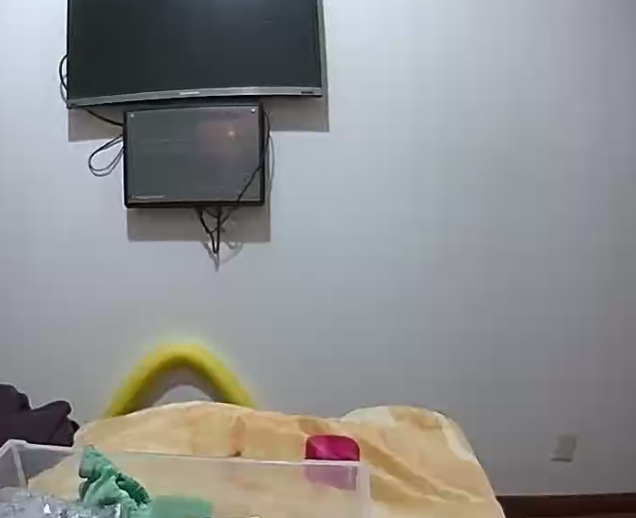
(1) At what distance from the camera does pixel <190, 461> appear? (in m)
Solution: 0.346 meters
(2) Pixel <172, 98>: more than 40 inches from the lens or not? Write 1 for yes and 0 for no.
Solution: 1
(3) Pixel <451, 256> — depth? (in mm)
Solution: 1659 millimeters
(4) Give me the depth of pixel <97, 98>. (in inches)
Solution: 59.5 inches
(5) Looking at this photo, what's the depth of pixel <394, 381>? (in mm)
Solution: 1680 millimeters
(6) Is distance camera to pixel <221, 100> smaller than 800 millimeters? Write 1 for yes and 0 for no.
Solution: 0
